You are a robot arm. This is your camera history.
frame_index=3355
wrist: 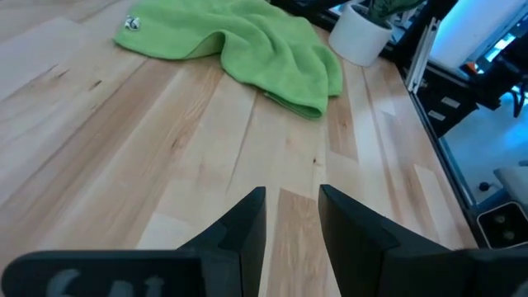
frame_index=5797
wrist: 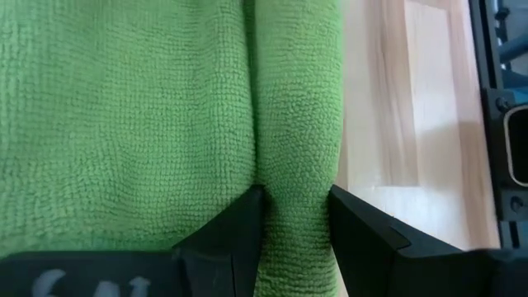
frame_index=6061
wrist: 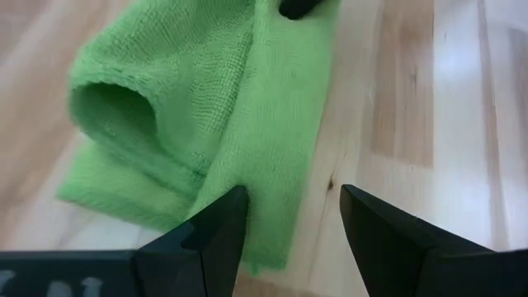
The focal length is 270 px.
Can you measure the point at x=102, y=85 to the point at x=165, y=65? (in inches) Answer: 1.0
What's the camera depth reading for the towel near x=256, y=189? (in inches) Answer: 4.2
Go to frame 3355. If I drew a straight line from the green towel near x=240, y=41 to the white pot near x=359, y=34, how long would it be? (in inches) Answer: 9.5
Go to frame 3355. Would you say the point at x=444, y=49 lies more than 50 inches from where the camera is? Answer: no
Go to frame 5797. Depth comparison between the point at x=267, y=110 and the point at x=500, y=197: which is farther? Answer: point at x=500, y=197
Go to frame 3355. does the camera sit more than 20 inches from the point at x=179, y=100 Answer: no
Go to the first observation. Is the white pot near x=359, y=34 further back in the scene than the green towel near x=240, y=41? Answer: yes
